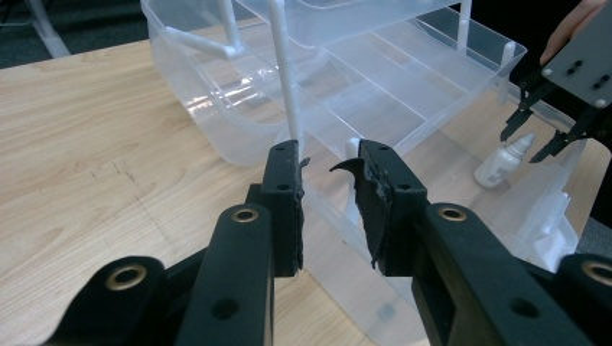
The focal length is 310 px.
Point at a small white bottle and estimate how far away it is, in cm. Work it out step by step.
Location: (503, 162)
Edges: (482, 183), (532, 133)
Span in pixels = √((532 - 482)² + (183 - 133)²) = 71 px
Actual span ≈ 8.2 cm
Depth = focal length · actual span / span in pixels = 310 · 8.2 / 71 = 35.8 cm
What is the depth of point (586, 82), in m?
0.244
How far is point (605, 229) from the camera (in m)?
1.251
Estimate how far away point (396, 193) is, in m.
0.080
